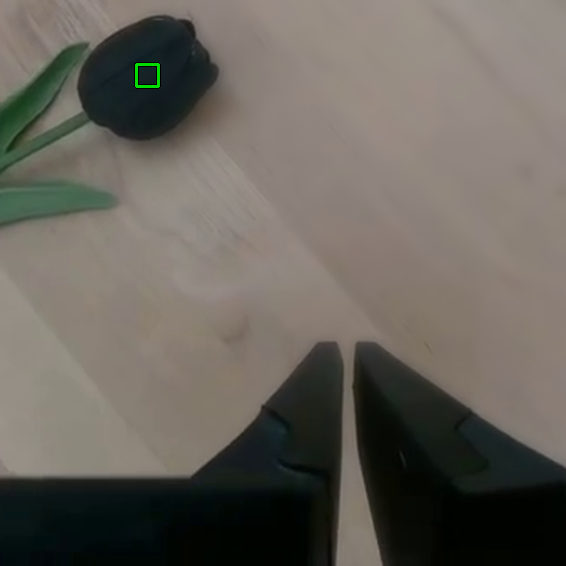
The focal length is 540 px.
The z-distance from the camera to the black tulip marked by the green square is 171mm.
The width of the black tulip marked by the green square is 44mm.
